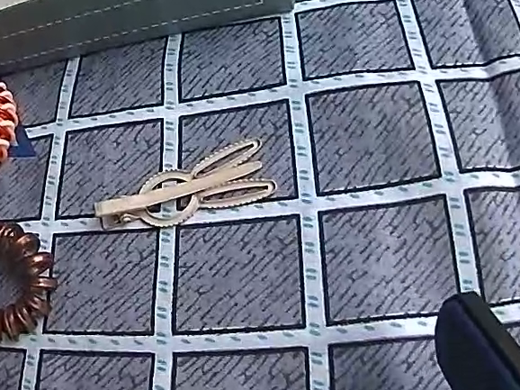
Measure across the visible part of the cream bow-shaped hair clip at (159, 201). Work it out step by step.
Physical span ≈ 5.4 cm
Edge pixels: (101, 222), (261, 166)
Apparent span = sqrt((261 - 101)^2 + (222 - 166)^2) = 170 px
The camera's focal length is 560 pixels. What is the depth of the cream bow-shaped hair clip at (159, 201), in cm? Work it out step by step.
Distance = focal length * physical span / apparent span = 560 * 5.4 / 170 = 17.8 cm
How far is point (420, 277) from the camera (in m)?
0.139
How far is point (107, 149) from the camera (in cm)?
18.9
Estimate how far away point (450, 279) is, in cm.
13.6
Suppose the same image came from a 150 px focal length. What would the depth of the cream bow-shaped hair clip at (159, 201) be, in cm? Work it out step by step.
Distance = focal length * physical span / apparent span = 150 * 5.4 / 170 = 4.8 cm
